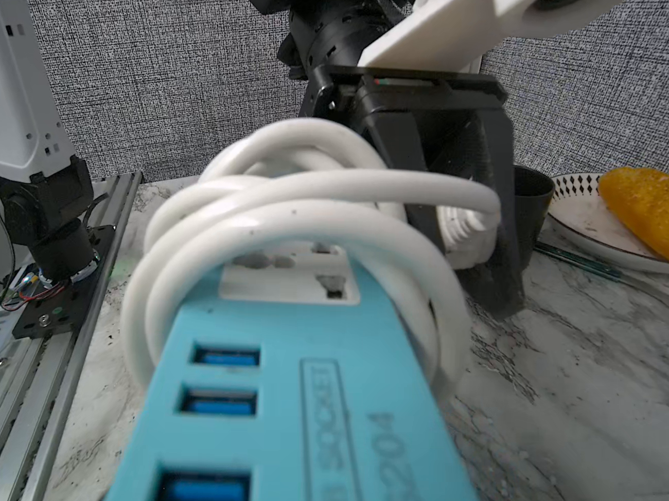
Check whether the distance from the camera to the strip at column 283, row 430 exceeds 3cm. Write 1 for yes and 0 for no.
1
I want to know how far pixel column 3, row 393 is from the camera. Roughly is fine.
30cm.
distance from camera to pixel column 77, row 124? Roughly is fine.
60cm.
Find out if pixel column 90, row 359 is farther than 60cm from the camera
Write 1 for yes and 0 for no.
0
